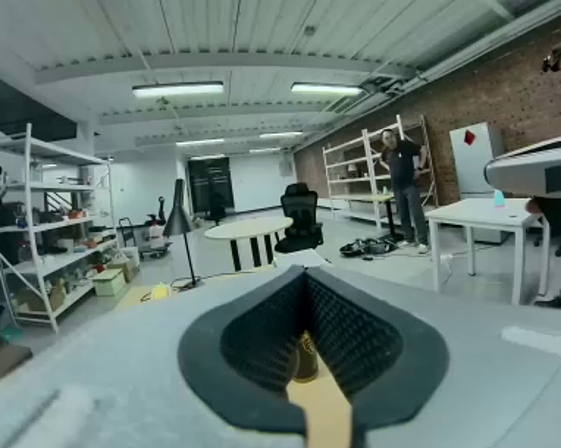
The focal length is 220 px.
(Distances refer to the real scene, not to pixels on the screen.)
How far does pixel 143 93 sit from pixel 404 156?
3.389 meters

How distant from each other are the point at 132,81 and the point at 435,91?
4695mm

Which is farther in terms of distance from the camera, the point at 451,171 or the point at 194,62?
the point at 451,171

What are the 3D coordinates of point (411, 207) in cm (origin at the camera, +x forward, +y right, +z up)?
(265.5, 172.1, 14.5)

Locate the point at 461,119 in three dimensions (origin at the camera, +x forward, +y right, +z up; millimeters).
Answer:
(2450, 2746, 1416)

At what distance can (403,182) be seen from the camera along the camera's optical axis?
263.1cm

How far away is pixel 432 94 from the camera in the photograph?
2.759m

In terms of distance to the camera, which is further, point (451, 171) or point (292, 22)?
point (451, 171)

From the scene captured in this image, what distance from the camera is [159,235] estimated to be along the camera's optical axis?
436.6cm

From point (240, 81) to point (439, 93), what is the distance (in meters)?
3.295

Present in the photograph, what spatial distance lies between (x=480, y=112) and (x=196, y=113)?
4.811 meters

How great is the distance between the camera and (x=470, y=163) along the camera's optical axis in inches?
82.98

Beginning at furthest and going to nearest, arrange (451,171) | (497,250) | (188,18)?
(451,171)
(497,250)
(188,18)

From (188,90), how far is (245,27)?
41.01 inches

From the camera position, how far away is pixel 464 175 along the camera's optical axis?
223.5 centimetres

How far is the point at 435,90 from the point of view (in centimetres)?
267.2

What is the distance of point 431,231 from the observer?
1.620 metres

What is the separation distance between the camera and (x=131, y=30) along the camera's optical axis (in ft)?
4.634

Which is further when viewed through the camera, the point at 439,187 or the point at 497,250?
the point at 439,187

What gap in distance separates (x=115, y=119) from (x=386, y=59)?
15.986 ft

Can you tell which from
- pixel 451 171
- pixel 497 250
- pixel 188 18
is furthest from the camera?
pixel 451 171

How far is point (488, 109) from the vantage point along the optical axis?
1991mm

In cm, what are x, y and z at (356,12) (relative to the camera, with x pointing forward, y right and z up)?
(149.6, 75.7, 210.0)
